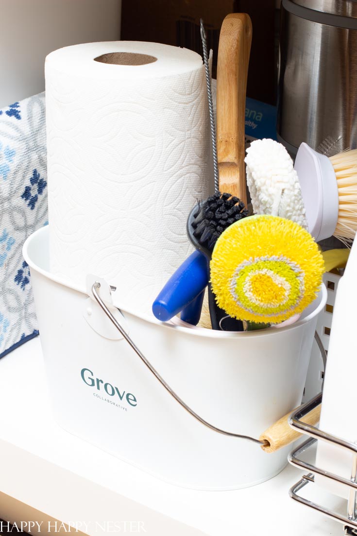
camera range to the white pom-pom brush at (x=274, y=181) (inches)	29
distance from camera to the wooden handle dish brush at (x=232, y=103) (inches)	32
the paper towel roll camera distance (inches)	32
farther from viewpoint pixel (x=23, y=298) vs pixel (x=237, y=35)	pixel (x=23, y=298)
camera range to the yellow scrub brush at (x=265, y=269) (inches)	27
